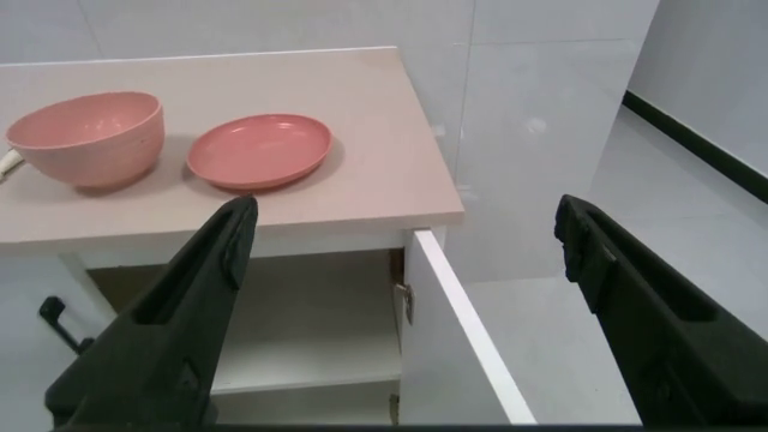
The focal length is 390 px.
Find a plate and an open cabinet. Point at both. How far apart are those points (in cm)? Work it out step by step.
Plate: pixel (259, 151), depth ≈ 47.5 cm
Open cabinet: pixel (311, 336), depth ≈ 68.3 cm
Difference in the image plane ≈ 29.1 cm
Depth difference = 68.3 - 47.5 = 20.8 cm
Straight-line distance = sqrt(difference in the image plane^2 + depth difference^2) = sqrt(29.1^2 + 20.8^2) = 35.8 cm
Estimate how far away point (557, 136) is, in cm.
103.5
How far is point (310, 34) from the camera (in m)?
0.831
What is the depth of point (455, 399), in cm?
36.2
